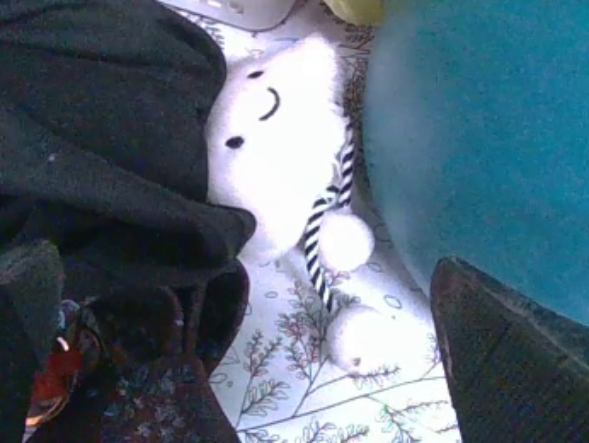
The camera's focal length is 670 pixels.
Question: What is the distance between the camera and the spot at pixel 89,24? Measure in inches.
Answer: 7.6 inches

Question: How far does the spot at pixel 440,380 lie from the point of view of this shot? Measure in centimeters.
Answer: 24.3 centimeters

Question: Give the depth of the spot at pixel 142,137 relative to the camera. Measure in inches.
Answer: 7.5 inches

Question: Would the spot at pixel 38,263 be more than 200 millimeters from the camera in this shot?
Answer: no

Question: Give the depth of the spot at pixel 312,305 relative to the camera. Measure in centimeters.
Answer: 24.9 centimeters

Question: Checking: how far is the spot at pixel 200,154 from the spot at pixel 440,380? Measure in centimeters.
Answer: 11.9 centimeters

